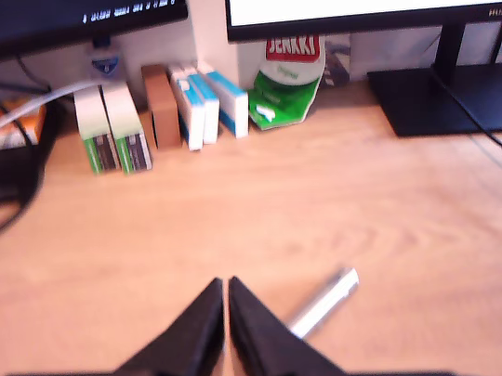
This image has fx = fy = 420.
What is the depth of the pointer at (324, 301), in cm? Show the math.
Actual size ≈ 1.6 cm
Opposite edges: (316, 293), (333, 310)
Size in pixels = sqrt((333 - 316)^2 + (310 - 293)^2) = 24 px
Depth = focal length * actual size / size in pixels = 420 * 1.6 / 24 = 28.0 cm
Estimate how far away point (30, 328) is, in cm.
30.1
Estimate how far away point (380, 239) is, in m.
0.341
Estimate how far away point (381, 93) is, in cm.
54.1
